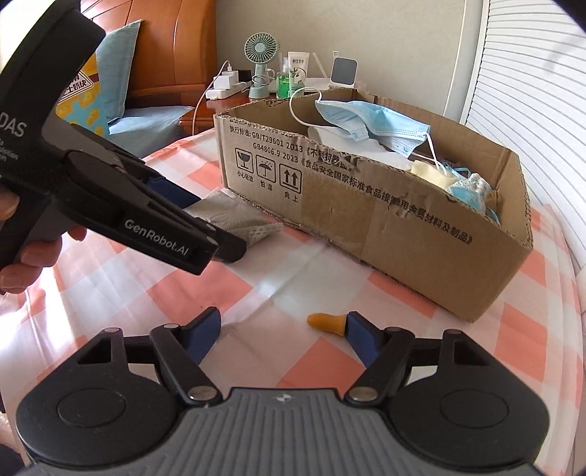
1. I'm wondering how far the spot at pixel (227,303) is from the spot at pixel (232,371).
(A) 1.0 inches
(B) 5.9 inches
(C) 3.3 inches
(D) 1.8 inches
(D) 1.8 inches
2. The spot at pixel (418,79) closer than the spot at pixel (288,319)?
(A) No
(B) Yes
(A) No
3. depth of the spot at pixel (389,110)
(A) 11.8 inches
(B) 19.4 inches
(A) 11.8 inches
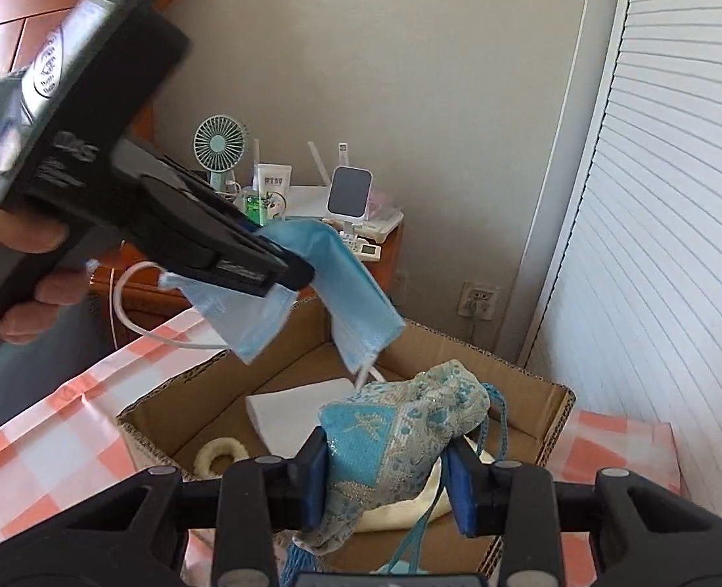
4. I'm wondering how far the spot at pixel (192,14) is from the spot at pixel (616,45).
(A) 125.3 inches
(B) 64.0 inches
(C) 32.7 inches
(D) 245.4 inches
(C) 32.7 inches
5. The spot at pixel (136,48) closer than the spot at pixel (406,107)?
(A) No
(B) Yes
(B) Yes
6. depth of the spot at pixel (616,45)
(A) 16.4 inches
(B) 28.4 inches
(B) 28.4 inches
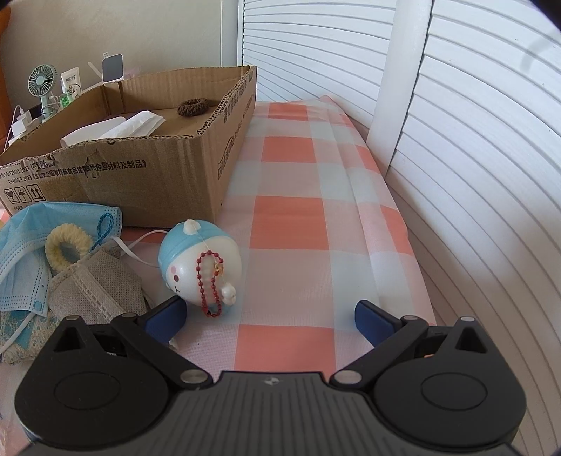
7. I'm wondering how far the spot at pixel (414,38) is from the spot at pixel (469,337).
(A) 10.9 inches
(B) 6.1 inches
(A) 10.9 inches
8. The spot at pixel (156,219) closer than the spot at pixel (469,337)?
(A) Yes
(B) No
(B) No
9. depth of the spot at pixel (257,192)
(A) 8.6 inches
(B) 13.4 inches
(A) 8.6 inches
